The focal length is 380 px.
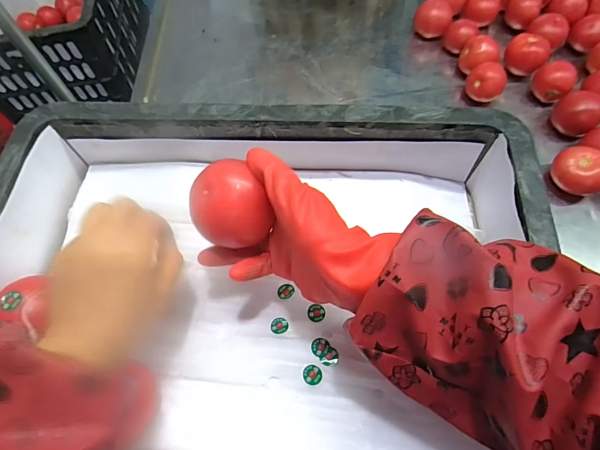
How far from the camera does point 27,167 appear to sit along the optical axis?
0.366 m

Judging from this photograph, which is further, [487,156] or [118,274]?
[487,156]

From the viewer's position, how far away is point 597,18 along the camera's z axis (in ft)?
2.263

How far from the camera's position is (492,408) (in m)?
0.221

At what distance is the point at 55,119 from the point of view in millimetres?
384

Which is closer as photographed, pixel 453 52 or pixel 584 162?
pixel 584 162

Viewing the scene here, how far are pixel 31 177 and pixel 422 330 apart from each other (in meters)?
0.382

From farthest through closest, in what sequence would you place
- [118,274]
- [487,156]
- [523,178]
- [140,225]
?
[487,156] → [523,178] → [140,225] → [118,274]

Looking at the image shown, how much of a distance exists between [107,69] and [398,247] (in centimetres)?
86.9

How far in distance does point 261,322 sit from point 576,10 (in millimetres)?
782

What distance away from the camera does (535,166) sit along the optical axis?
327 millimetres

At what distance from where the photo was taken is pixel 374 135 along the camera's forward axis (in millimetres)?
371

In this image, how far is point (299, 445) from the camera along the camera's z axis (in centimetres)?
29.9

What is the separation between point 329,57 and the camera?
770 millimetres

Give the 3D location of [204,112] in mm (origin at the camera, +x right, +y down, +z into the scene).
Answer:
(-94, -109, 378)

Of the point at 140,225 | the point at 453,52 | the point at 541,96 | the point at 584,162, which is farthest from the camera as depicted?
the point at 453,52

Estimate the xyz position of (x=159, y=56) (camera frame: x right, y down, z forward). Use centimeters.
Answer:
(-28.9, -34.4, 80.0)

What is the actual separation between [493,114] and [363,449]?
0.313 metres

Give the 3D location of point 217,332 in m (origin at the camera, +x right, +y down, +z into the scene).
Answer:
(-0.078, 0.101, 0.350)

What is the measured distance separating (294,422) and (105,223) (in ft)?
0.711

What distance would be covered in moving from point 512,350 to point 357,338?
0.082 metres

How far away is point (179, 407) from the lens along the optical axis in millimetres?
313
